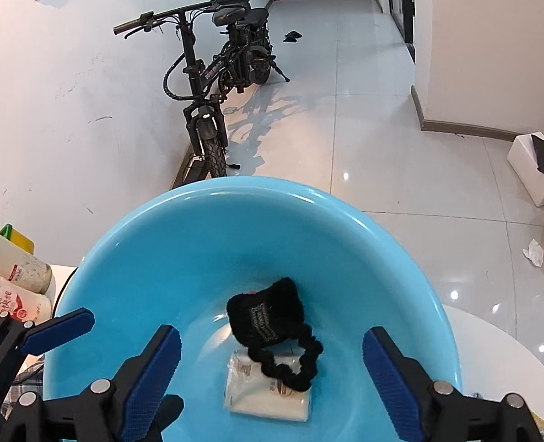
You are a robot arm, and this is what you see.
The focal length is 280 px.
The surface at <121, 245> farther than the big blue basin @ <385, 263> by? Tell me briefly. About 2.7 inches further away.
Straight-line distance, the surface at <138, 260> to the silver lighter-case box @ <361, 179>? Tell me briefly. I can't find the silver lighter-case box in this picture.
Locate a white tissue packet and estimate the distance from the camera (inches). <268, 398>, 7.7 inches
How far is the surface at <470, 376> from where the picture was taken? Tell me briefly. 6.9 inches or so.
